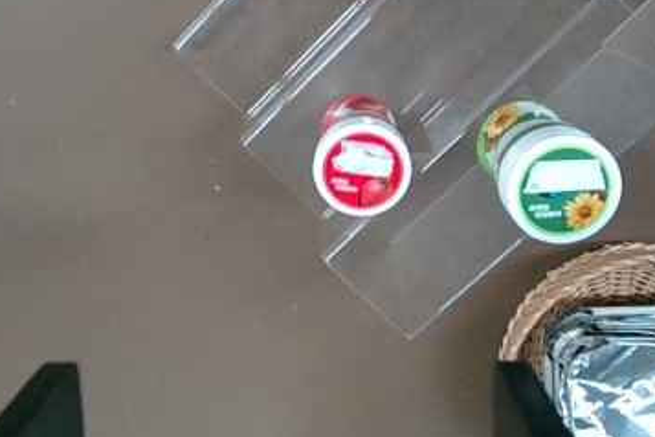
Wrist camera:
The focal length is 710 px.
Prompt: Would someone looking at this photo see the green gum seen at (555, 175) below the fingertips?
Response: no

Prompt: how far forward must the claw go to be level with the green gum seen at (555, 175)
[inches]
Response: 7.0 inches

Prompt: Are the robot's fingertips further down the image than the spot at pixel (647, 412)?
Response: no

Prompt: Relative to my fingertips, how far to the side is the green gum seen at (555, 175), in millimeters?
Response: right by 111 millimeters

